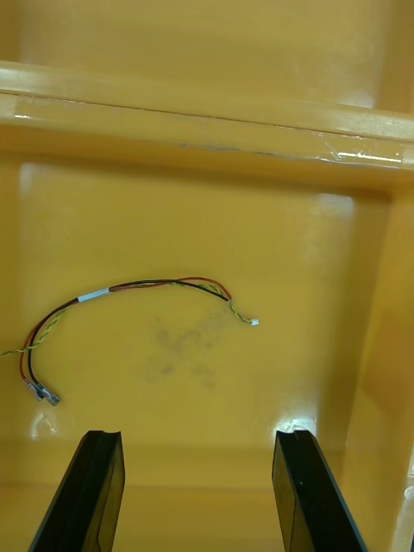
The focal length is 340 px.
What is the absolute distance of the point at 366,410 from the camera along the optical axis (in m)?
0.28

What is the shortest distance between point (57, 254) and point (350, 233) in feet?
0.73

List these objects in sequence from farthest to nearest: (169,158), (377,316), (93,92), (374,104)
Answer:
(377,316) → (374,104) → (169,158) → (93,92)

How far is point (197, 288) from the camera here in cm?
26.3

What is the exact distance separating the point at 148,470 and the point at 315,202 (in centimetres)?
25.9

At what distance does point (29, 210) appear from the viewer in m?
0.24

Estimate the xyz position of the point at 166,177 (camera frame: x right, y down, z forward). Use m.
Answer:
(-0.024, -0.071, 0.247)

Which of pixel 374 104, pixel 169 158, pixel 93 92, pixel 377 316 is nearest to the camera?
pixel 93 92

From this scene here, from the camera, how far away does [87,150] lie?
8.45 inches

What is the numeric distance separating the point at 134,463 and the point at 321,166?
270 millimetres

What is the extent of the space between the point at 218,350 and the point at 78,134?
0.18 m

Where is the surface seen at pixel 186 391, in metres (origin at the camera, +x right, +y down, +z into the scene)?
(-0.010, 0.094, 0.277)

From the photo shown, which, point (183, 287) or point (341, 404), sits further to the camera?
point (341, 404)

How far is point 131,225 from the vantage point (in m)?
0.25

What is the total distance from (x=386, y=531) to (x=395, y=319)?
163 mm

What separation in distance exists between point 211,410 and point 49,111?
0.24 m

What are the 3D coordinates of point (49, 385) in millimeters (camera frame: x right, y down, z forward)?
(-118, 86, 267)

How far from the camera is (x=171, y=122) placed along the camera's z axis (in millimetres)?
180

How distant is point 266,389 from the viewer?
0.28 metres

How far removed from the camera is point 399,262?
25.8 centimetres

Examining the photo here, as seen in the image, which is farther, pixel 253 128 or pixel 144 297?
pixel 144 297

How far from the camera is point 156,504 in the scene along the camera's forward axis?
11.10 inches

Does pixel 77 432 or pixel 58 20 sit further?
pixel 77 432
